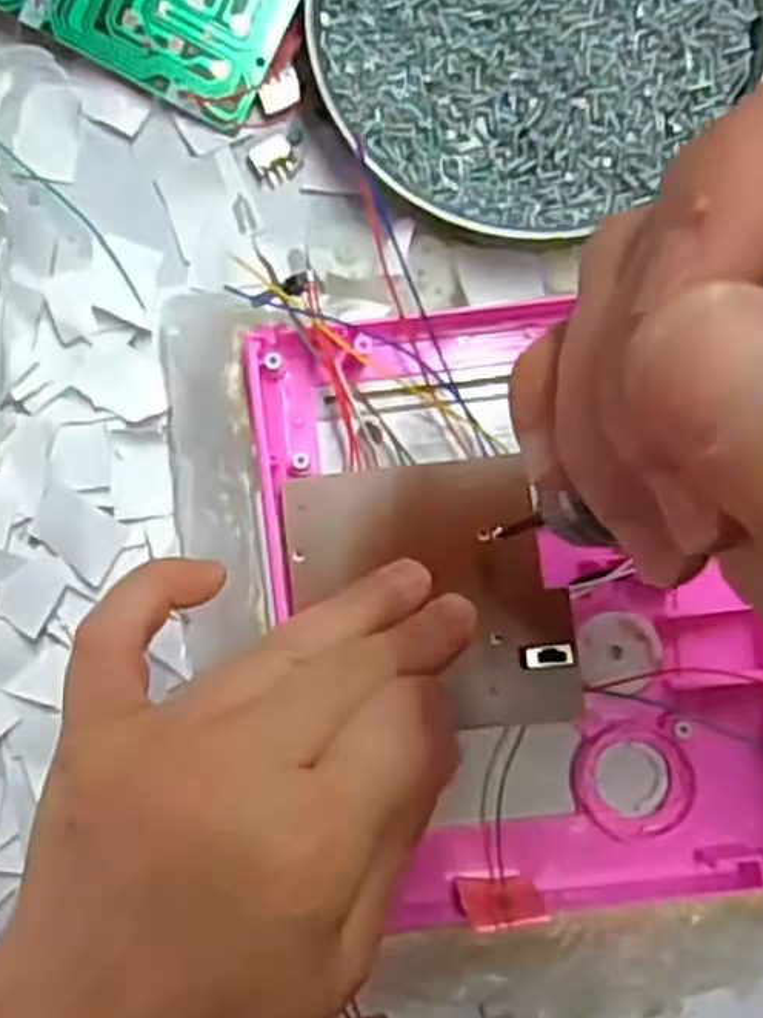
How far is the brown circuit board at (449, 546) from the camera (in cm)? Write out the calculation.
Edges: (289, 593), (564, 593)
True size ≈ 7.4 cm
Apparent size = 564 − 289 = 275 px
Focal length ≈ 980 px
Depth = focal length × true size / apparent size = 980 × 7.4 / 275 = 26.4 cm
